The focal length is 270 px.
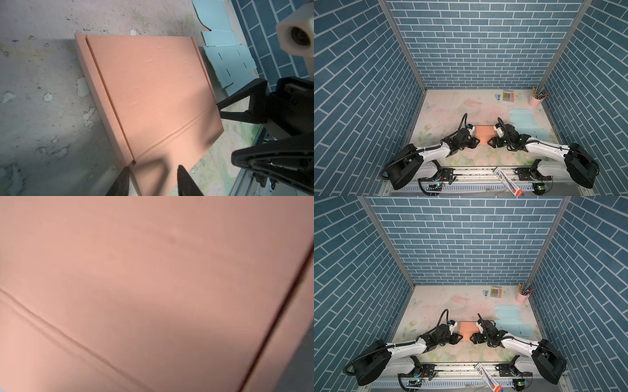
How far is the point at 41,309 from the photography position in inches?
4.26

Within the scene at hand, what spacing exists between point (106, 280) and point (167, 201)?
3.2 cm

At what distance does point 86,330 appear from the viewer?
0.10 metres

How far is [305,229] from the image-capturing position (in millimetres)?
81

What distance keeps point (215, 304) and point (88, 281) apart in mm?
46

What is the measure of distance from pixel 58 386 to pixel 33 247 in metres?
0.06

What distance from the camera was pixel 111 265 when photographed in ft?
0.32

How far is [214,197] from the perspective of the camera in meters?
0.09

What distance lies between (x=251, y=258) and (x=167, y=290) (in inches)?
0.98

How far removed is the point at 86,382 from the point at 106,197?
65 millimetres

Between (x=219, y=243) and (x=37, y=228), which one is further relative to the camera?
(x=37, y=228)

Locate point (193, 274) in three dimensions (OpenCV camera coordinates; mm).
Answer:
(10, -5, 89)

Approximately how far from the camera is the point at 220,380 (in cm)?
8.6

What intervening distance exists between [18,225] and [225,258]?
87mm

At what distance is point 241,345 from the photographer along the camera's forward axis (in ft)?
0.28

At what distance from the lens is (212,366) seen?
0.09 metres

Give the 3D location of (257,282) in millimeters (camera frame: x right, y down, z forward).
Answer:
(26, -3, 84)

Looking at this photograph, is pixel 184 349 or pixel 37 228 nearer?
pixel 184 349

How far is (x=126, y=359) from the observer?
95mm

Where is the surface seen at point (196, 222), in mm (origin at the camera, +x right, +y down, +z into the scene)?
(11, -20, 90)
